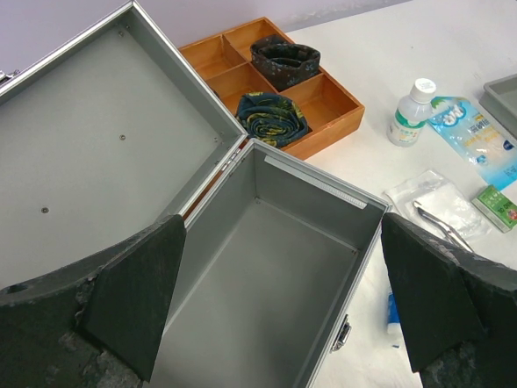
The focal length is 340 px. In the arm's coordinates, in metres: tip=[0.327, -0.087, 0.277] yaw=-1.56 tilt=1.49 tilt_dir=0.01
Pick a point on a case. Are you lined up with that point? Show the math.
Case: at (118, 140)
Spot straight below the gripper: (280, 334)
Error right in the image ≈ -0.146 m
Error up in the image ≈ 0.132 m
Image right, in the arm's axes = (cos(yaw), sin(yaw)) = (cos(-1.56), sin(-1.56)) = (0.011, -1.000)
Image up, in the arm's axes = (-sin(yaw), cos(yaw)) = (1.000, 0.011)
Move = error right * image right + error up * image up = -0.146 * (0.011, -1.000) + 0.132 * (1.000, 0.011) = (0.130, 0.147) m
Goal = tip + move = (0.327, -0.087) + (0.130, 0.147) = (0.457, 0.060) m
Distance to move = sqrt(0.130^2 + 0.147^2) = 0.196 m
Lined up (within 0.02 m)? 0.196 >= 0.02, so no
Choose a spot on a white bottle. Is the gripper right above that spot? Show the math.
White bottle: at (414, 111)
Spot straight below the gripper: (280, 334)
Error right in the image ≈ 0.178 m
Error up in the image ≈ 0.263 m
Image right, in the arm's axes = (cos(yaw), sin(yaw)) = (cos(-1.56), sin(-1.56)) = (0.011, -1.000)
Image up, in the arm's axes = (-sin(yaw), cos(yaw)) = (1.000, 0.011)
Move = error right * image right + error up * image up = 0.178 * (0.011, -1.000) + 0.263 * (1.000, 0.011) = (0.265, -0.175) m
Goal = tip + move = (0.327, -0.087) + (0.265, -0.175) = (0.592, -0.262) m
Distance to move = sqrt(0.265^2 + (-0.175)^2) = 0.318 m
Lined up (within 0.02 m)? 0.318 >= 0.02, so no
